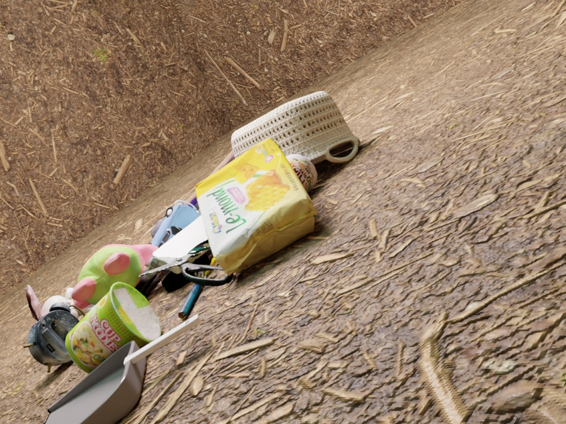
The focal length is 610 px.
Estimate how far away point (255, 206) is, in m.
0.91
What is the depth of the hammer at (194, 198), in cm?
137.0
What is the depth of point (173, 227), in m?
1.17
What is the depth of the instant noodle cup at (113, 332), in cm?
85.2
